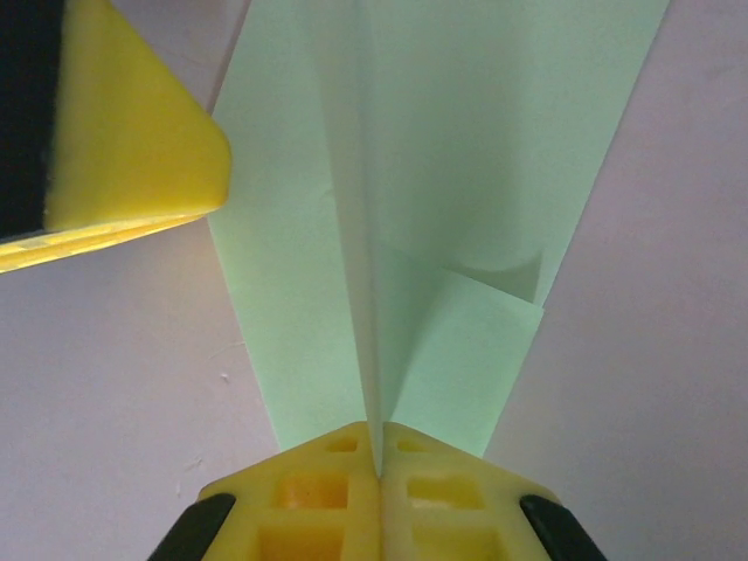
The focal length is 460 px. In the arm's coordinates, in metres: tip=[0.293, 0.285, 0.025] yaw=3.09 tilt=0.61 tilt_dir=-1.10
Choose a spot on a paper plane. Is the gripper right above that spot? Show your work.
Paper plane: at (444, 152)
Going straight down, the gripper lands at: (395, 429)
Gap right in the image ≈ 0.012 m
Gap up in the image ≈ 0.063 m
Image right, in the arm's axes = (cos(yaw), sin(yaw)) = (cos(3.09), sin(3.09)) = (-0.999, 0.052)
Image up, in the arm's axes = (-sin(yaw), cos(yaw)) = (-0.052, -0.999)
Move = gap right × image right + gap up × image up = 0.012 × (-0.999, 0.052) + 0.063 × (-0.052, -0.999) = (-0.015, -0.062) m
New position = tip + move = (0.293, 0.285) + (-0.015, -0.062) = (0.278, 0.223) m
Distance to move = √((-0.015)² + (-0.062)²) = 0.064 m
Lined up (within 0.02 m)? 0.064 ≥ 0.02, so no
